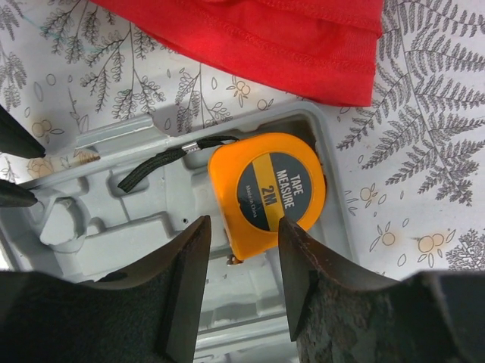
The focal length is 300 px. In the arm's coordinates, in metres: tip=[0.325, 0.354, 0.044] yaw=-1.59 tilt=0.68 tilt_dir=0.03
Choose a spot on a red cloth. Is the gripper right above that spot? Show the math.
Red cloth: at (288, 38)
Spot straight below the gripper: (244, 220)
Offset right in the image ≈ 0.023 m
Offset up in the image ≈ 0.093 m
Image right, in the arm's axes = (cos(yaw), sin(yaw)) = (cos(-1.59), sin(-1.59)) = (-0.019, -1.000)
Image up, in the arm's axes = (-sin(yaw), cos(yaw)) = (1.000, -0.019)
Move = offset right * image right + offset up * image up = 0.023 * (-0.019, -1.000) + 0.093 * (1.000, -0.019) = (0.093, -0.025) m
Goal = tip + move = (0.325, 0.354) + (0.093, -0.025) = (0.418, 0.329) m
Distance to move = sqrt(0.093^2 + (-0.025)^2) = 0.096 m
Lined up (within 0.02 m)? 0.096 >= 0.02, so no
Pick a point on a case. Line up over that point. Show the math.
Case: at (144, 219)
Spot straight below the gripper: (244, 220)
Offset right in the image ≈ -0.061 m
Offset up in the image ≈ -0.007 m
Image right, in the arm's axes = (cos(yaw), sin(yaw)) = (cos(-1.59), sin(-1.59)) = (-0.019, -1.000)
Image up, in the arm's axes = (-sin(yaw), cos(yaw)) = (1.000, -0.019)
Move = offset right * image right + offset up * image up = -0.061 * (-0.019, -1.000) + (-0.007) * (1.000, -0.019) = (-0.006, 0.061) m
Goal = tip + move = (0.325, 0.354) + (-0.006, 0.061) = (0.319, 0.415) m
Distance to move = sqrt((-0.006)^2 + 0.061^2) = 0.061 m
Lined up to begin with (within 0.02 m)? 0.061 >= 0.02, so no
